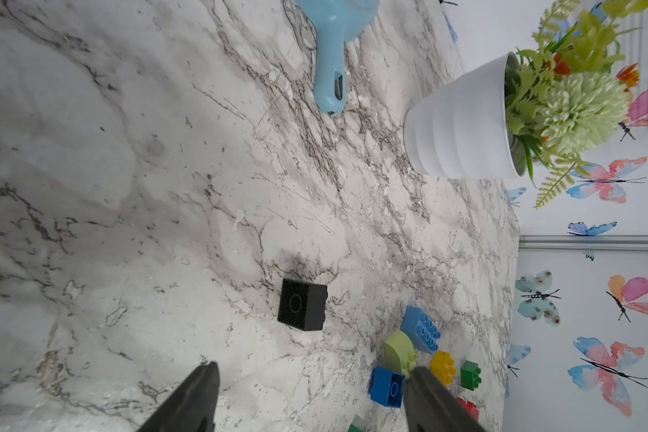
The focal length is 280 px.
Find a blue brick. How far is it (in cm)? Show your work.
Location: (420, 328)
Endpoints: (406, 311), (436, 351)
Size in the image = sqrt((436 - 406)^2 + (351 - 311)^2) = 50 px
Actual size: about 6.7 cm
Depth = focal length * actual size / size in the image = 280 * 6.7 / 50 = 37.5 cm
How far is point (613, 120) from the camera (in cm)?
23.0
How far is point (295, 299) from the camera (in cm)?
21.5
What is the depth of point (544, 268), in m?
0.83
